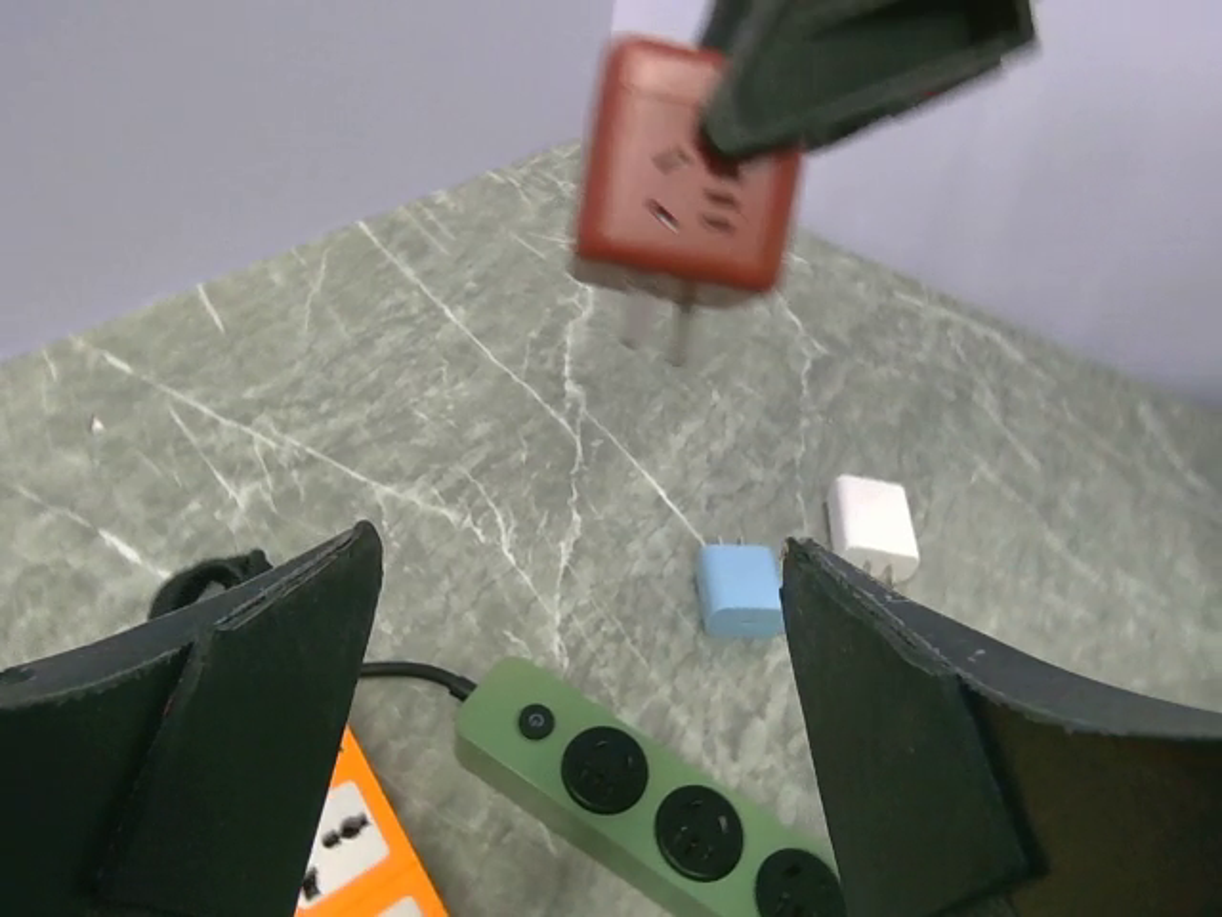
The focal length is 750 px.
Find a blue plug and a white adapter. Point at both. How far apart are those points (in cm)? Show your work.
Blue plug: pixel (736, 574), depth ≈ 39.6 cm
White adapter: pixel (867, 511), depth ≈ 44.6 cm
Gap in the image plane ≈ 9.2 cm
Depth gap = 44.6 − 39.6 = 5.0 cm
Distance = √(gap in the image plane² + depth gap²) = √(9.2² + 5.0²) = 10.5 cm
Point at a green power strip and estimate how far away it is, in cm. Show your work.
Location: (673, 831)
Opposite edges: (615, 871), (682, 762)
Span in pixels = √((682 − 615)² + (871 − 762)²) = 128 px
True span ≈ 5.1 cm
Depth = focal length × true span / span in pixels = 750 × 5.1 / 128 = 29.9 cm
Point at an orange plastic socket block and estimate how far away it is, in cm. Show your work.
Location: (669, 209)
Opposite edges: (670, 275), (716, 54)
Span in pixels = √((716 − 670)² + (275 − 54)²) = 226 px
True span ≈ 5.5 cm
Depth = focal length × true span / span in pixels = 750 × 5.5 / 226 = 18.3 cm
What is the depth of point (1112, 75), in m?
0.57
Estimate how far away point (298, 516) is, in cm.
41.4
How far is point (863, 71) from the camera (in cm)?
18.2
